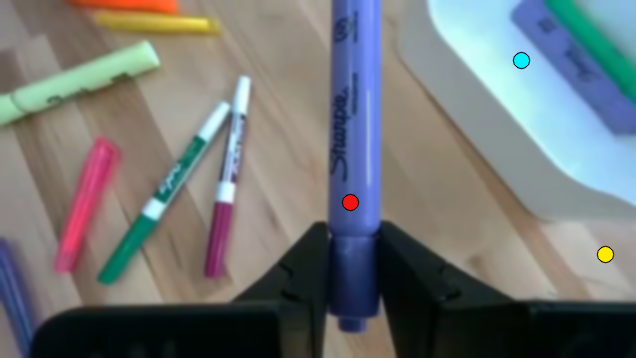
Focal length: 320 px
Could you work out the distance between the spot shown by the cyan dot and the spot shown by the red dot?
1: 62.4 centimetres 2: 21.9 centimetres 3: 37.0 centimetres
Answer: 2
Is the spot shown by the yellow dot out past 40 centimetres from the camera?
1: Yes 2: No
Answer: 2
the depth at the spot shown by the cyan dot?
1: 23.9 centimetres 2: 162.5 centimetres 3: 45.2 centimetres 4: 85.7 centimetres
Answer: 1
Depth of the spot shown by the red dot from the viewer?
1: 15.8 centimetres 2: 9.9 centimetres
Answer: 2
